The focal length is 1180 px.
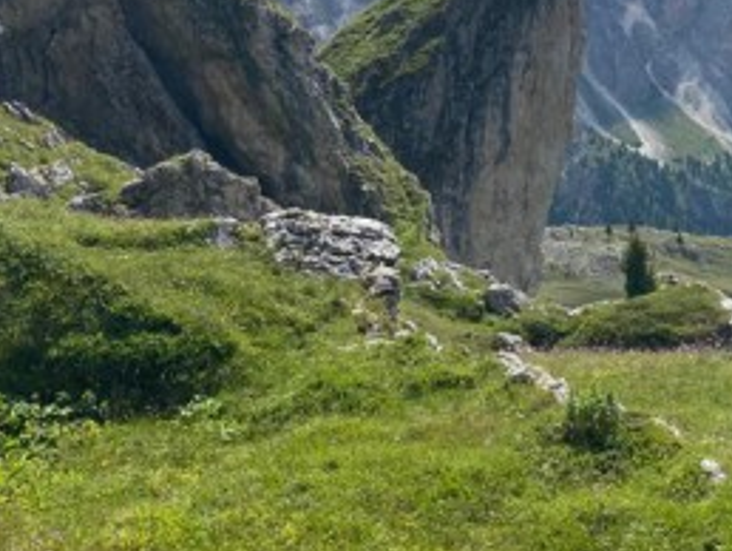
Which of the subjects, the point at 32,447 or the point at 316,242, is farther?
the point at 316,242

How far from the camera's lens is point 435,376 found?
30.9 metres

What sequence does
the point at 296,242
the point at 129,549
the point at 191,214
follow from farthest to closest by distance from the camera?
the point at 191,214
the point at 296,242
the point at 129,549

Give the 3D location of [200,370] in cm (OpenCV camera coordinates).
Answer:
(-415, 236, 3227)

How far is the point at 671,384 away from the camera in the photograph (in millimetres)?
37743

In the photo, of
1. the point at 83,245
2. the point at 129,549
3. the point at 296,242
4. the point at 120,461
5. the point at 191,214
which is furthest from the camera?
the point at 191,214

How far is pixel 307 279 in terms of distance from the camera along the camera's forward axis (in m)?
38.6

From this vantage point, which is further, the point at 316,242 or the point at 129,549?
the point at 316,242

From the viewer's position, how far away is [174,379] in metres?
32.1

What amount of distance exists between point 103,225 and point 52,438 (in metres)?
13.2

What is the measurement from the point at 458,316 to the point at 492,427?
29148 millimetres

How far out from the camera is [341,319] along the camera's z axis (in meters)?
35.9

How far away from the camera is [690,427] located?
31.8 metres

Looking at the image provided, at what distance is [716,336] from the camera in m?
54.0

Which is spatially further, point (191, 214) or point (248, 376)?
point (191, 214)

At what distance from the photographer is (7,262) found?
118 ft

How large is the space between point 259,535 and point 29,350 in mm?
12439

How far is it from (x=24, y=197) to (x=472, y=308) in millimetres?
21650

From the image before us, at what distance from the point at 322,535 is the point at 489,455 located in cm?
447

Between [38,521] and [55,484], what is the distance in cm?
255

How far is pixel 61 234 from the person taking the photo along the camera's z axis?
38908 mm

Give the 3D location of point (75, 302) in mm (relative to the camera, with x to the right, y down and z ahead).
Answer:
(-7758, 608, 34343)

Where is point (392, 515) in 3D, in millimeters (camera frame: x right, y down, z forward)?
(612, 4557, 23703)
